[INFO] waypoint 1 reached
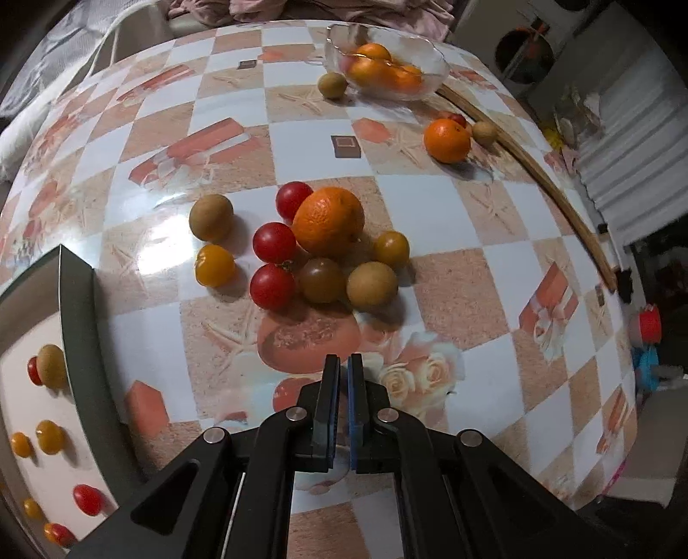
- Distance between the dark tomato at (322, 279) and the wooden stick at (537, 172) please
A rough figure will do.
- Roughly 26 cm.
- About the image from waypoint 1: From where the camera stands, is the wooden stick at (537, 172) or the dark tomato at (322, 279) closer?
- The dark tomato.
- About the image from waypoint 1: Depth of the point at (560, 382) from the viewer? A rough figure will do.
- Roughly 16 cm.
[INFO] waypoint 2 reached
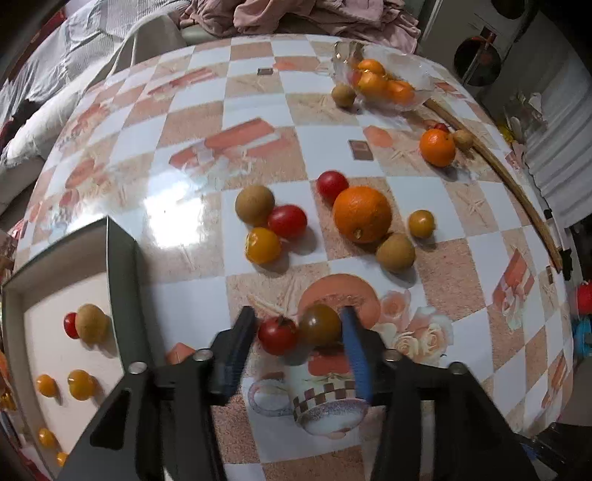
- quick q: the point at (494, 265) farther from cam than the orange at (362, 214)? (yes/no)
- Yes.
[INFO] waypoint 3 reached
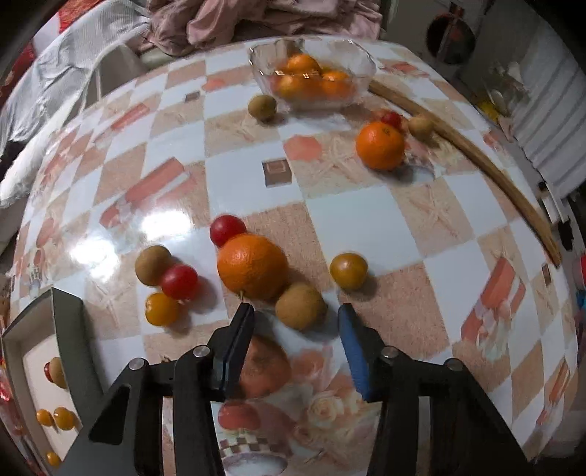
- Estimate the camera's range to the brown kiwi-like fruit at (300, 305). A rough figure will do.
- Roughly 11 cm.
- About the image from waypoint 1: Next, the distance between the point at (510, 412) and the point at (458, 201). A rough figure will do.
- Roughly 16 cm.
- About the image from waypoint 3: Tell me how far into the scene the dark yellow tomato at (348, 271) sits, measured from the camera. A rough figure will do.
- Roughly 12 cm.
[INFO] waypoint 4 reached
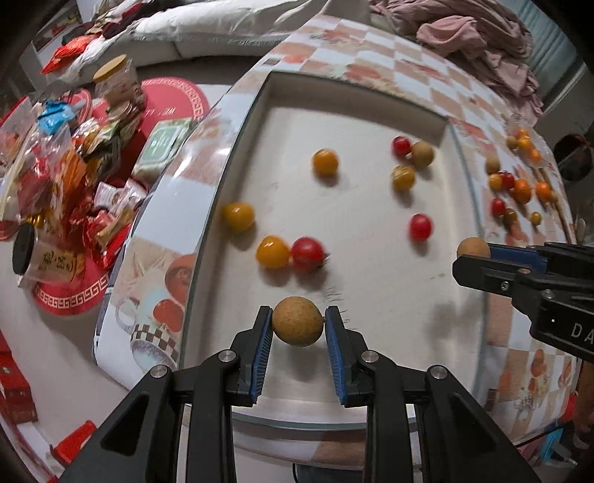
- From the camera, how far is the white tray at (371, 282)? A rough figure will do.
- Roughly 16 cm.
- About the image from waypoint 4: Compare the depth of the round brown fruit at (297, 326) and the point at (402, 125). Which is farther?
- The point at (402, 125).
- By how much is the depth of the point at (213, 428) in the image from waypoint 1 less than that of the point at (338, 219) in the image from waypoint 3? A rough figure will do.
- 8 cm.
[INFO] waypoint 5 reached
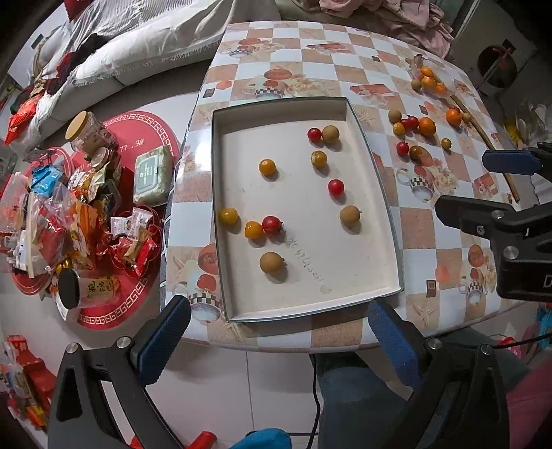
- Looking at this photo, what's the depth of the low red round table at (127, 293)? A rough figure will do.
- Roughly 45 cm.
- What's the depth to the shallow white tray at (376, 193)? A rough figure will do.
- Roughly 26 cm.
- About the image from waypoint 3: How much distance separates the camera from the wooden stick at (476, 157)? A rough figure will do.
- Roughly 16 cm.
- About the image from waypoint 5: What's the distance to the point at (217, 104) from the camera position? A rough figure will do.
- Roughly 31 cm.
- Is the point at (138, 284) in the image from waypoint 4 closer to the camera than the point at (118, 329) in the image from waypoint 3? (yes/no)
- No.
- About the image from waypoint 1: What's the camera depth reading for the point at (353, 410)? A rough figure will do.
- Roughly 8 cm.
